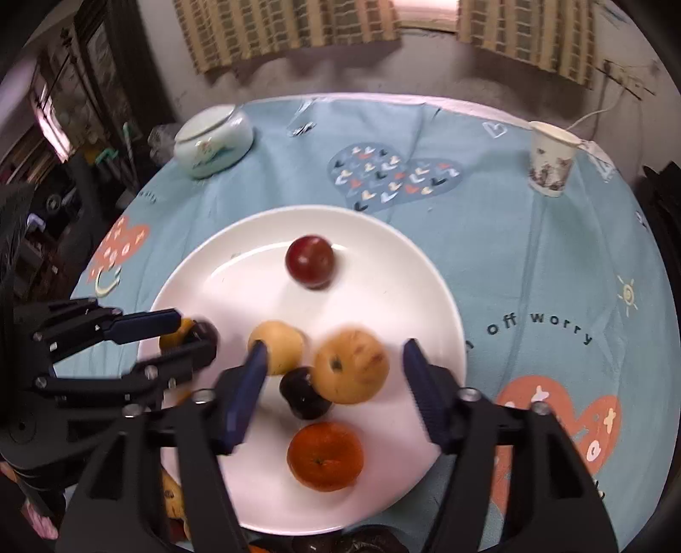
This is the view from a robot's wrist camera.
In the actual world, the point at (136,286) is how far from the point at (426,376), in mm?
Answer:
roughly 328mm
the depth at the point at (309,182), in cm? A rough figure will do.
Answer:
roughly 30cm
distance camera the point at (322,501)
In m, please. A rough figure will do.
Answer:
roughly 0.12m
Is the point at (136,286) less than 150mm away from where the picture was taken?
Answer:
no
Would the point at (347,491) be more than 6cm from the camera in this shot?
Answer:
yes
